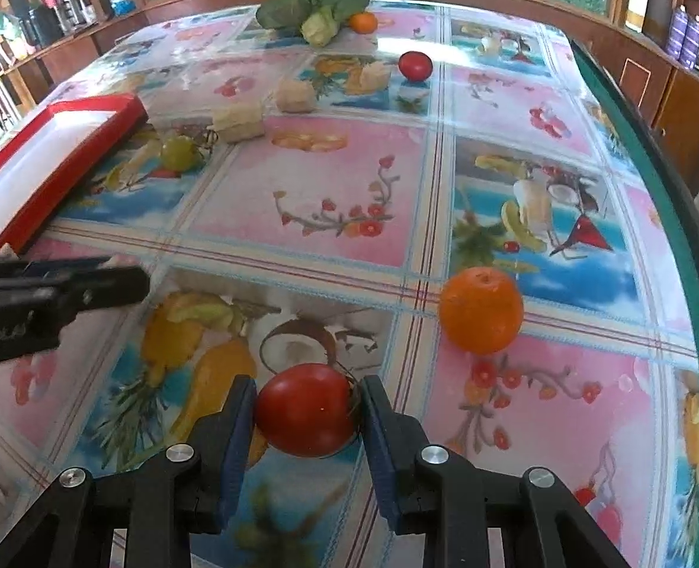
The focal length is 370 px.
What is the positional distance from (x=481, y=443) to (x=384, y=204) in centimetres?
13.3

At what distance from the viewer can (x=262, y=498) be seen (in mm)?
116

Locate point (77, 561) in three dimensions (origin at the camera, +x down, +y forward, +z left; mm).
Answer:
(49, 36, 45)

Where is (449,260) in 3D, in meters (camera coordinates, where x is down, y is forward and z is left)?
(-0.012, 0.178, -0.050)

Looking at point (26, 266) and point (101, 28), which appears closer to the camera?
point (26, 266)

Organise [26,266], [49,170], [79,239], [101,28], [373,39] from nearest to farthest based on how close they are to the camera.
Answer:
[26,266] < [79,239] < [49,170] < [373,39] < [101,28]

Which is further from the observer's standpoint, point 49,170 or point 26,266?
point 49,170

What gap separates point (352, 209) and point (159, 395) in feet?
0.45

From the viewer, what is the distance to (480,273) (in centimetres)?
14.2

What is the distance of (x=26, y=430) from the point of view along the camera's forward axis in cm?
12.1

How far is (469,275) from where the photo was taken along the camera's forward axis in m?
0.14

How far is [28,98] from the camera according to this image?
1.27 meters

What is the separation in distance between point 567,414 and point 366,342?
9.8 cm

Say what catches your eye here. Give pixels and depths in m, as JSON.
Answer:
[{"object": "orange", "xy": [482, 310], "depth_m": 0.134}, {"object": "red tomato", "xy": [306, 409], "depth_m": 0.100}]

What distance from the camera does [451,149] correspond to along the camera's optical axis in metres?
0.23

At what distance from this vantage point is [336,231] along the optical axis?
0.19 metres

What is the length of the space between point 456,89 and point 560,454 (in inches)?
11.40

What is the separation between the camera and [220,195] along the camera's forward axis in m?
0.21
